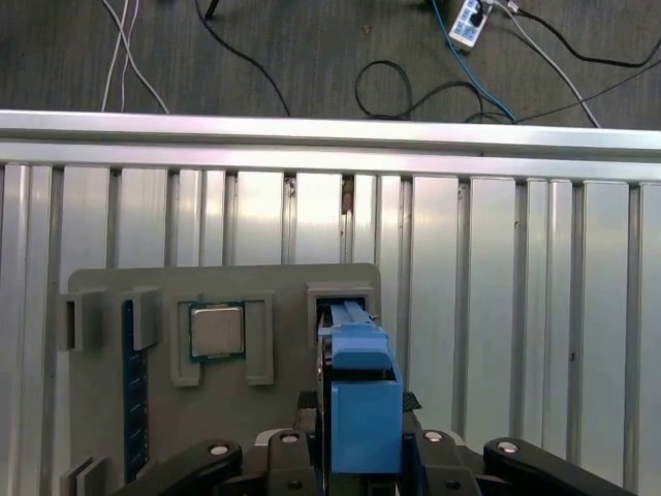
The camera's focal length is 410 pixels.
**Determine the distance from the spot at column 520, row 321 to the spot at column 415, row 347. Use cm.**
8

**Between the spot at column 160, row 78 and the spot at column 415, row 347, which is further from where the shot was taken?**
spot at column 160, row 78

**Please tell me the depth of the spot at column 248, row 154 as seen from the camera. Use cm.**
28

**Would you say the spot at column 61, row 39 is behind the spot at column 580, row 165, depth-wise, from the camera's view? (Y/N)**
Y

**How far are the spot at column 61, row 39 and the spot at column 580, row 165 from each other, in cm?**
137

